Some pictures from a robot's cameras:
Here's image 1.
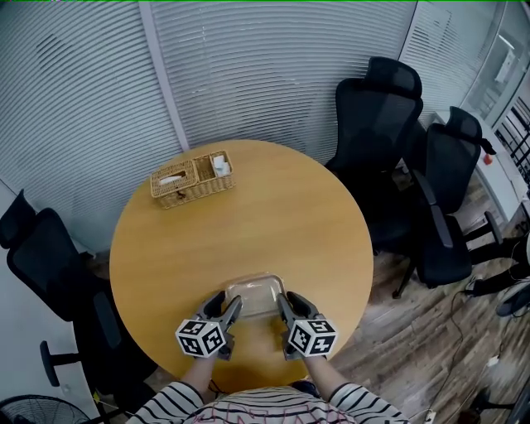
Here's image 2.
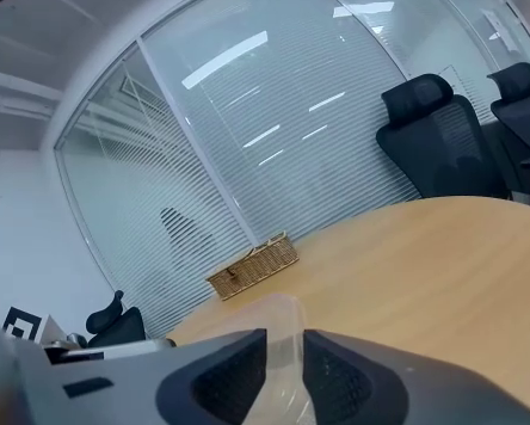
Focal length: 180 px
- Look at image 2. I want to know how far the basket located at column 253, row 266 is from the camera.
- 22.5 inches
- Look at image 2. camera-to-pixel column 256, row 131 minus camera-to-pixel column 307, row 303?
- 21.4 inches
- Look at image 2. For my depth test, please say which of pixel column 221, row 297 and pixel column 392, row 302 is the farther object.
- Pixel column 221, row 297
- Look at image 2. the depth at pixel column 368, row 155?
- 30.9 inches
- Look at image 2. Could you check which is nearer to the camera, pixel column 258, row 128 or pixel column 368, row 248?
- Pixel column 368, row 248
